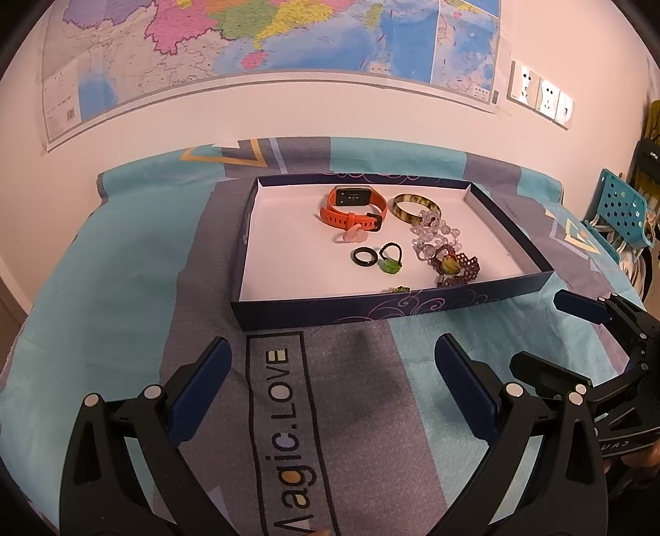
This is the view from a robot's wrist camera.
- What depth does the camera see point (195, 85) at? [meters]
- Roughly 0.268 meters from the viewpoint.
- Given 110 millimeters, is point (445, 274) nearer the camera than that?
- No.
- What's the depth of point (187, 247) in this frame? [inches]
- 8.9 inches or so.
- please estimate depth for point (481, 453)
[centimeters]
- About 10.6 centimeters from the camera.
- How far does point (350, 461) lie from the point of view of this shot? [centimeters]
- 10.9 centimeters or so.
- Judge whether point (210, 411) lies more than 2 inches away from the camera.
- Yes.
